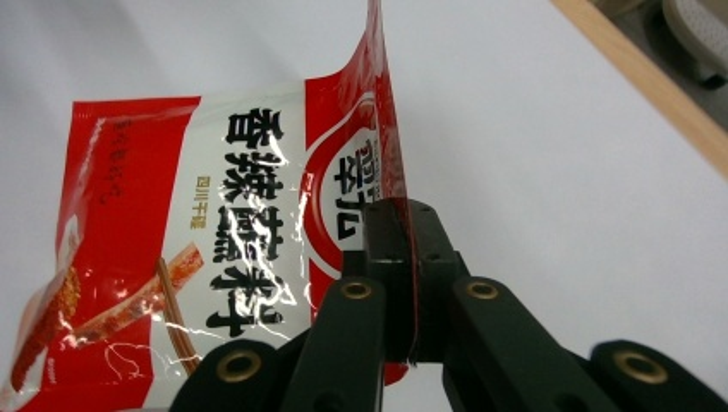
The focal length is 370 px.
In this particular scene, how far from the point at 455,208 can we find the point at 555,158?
0.302 ft

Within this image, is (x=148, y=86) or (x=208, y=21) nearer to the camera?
(x=148, y=86)

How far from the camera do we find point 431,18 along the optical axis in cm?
29.2

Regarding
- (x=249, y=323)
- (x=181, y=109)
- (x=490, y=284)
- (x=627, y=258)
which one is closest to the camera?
(x=490, y=284)

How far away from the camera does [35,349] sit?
13.8cm

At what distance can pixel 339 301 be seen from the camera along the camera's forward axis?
0.230 ft

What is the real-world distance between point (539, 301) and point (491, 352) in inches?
6.93

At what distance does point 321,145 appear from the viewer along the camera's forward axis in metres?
0.182

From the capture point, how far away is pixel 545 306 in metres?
0.209

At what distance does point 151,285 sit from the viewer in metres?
0.153

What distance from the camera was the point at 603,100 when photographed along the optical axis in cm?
29.5

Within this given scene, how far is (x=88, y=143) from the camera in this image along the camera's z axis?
0.187 metres

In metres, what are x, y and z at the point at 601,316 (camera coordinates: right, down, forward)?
(0.138, 0.065, 0.214)

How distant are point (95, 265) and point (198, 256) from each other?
40 millimetres

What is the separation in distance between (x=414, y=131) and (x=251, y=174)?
0.111m

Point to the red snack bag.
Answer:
(196,256)

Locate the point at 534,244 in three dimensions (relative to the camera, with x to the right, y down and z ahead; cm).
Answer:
(10.3, 2.4, 22.4)

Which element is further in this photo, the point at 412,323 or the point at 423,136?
the point at 423,136
